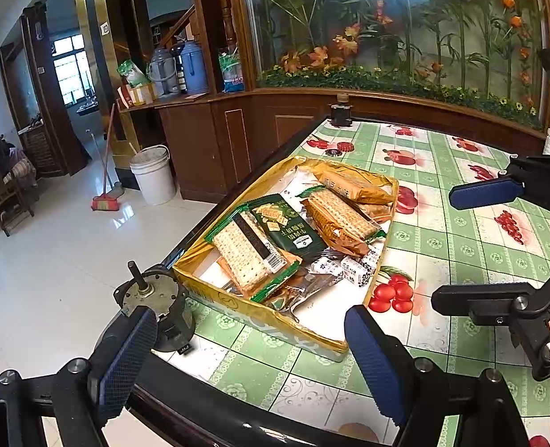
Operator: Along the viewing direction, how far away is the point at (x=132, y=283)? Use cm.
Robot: 22.9 cm
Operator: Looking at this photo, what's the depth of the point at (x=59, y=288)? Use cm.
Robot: 127.4 cm
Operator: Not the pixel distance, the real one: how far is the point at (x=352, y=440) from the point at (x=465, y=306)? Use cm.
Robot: 12.9 cm
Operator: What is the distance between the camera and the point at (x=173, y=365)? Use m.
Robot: 0.215 m
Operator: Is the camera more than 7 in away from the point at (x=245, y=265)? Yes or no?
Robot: Yes
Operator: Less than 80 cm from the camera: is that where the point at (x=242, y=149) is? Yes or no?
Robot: No
